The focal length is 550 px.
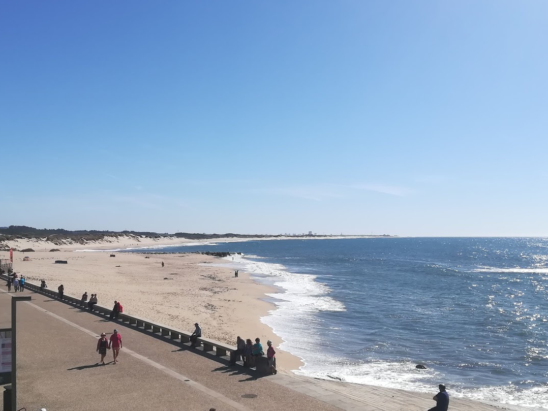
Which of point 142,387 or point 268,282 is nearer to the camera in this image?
point 142,387

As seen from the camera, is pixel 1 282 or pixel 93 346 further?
pixel 1 282

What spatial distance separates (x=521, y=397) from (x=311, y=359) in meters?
9.46

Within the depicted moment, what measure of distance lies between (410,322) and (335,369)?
18818 millimetres

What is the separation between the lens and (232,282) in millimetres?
70696

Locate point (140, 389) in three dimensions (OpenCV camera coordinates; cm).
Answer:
(-403, 559, 1599)

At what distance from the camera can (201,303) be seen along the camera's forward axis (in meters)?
48.6

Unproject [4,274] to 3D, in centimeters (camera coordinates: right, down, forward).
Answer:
(-2819, 724, 5507)

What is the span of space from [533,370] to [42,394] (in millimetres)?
24366

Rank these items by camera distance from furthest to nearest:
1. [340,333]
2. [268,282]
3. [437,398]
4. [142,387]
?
[268,282] > [340,333] > [142,387] > [437,398]

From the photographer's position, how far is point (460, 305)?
5440 centimetres

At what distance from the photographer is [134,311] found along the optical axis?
3908cm

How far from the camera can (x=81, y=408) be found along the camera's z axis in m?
14.2

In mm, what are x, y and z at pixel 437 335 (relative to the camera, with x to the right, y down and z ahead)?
(11126, 8969, 38045)

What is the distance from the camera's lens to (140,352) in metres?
21.3

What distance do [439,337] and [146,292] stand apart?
2963 cm

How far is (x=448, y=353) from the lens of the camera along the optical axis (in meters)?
32.1

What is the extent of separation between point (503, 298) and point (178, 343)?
48.7 metres

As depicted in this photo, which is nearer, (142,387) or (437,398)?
(437,398)

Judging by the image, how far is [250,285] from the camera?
2628 inches

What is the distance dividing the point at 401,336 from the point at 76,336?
71.3ft

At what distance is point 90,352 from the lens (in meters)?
21.1

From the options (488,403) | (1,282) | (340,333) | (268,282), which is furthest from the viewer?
(268,282)
